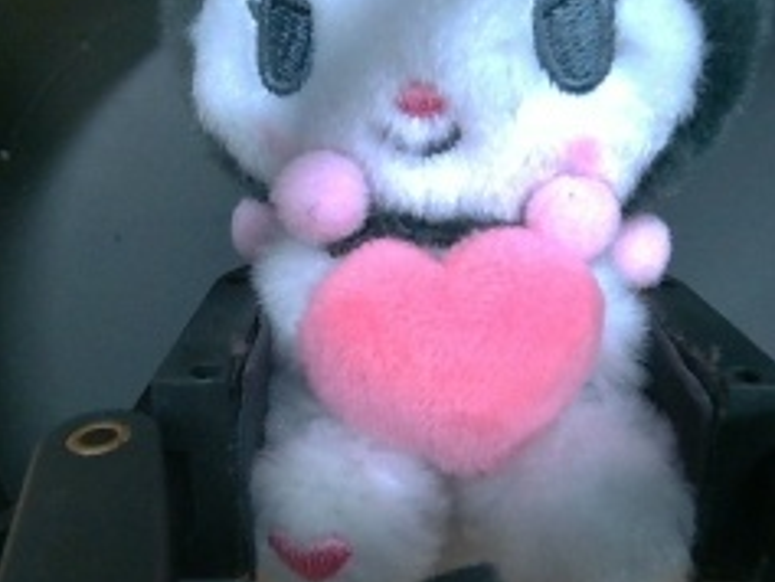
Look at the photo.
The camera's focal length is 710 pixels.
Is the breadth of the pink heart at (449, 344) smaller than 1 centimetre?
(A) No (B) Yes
A

